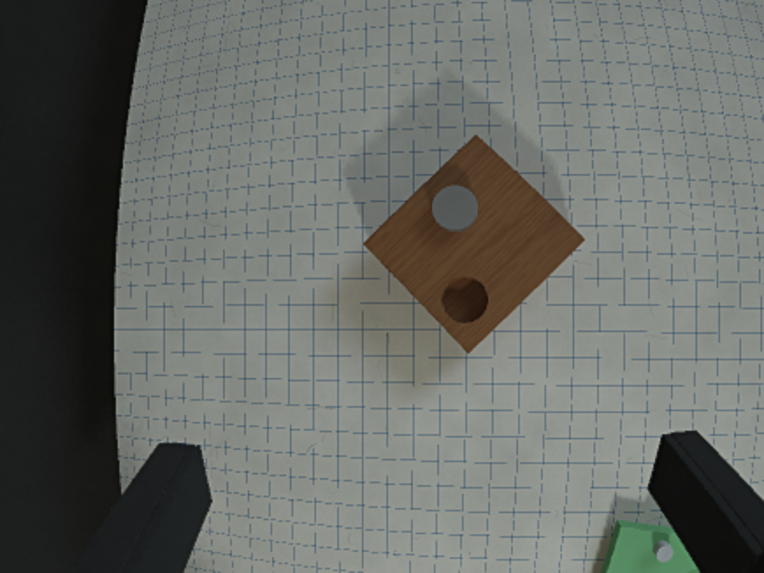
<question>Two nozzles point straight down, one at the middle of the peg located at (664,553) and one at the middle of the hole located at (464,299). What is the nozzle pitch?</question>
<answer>Approximately 199 mm</answer>
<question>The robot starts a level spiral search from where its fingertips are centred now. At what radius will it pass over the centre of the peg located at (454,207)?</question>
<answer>Approximately 95 mm</answer>
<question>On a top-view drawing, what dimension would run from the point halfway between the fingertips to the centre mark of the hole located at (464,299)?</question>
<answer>Approximately 45 mm</answer>
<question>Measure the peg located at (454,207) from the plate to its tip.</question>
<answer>Approximately 8 mm</answer>
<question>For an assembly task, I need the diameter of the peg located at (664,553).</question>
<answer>Approximately 11 mm</answer>
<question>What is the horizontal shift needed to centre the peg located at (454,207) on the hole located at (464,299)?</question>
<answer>Approximately 50 mm</answer>
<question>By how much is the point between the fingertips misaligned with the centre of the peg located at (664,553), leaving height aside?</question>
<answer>Approximately 164 mm</answer>
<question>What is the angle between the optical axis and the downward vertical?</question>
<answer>Approximately 12 deg</answer>
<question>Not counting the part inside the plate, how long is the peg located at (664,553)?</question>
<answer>Approximately 9 mm</answer>
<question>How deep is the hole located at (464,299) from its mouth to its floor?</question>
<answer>Approximately 11 mm</answer>
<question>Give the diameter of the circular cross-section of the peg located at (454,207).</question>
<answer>Approximately 25 mm</answer>
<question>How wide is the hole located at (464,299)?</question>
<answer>Approximately 26 mm</answer>
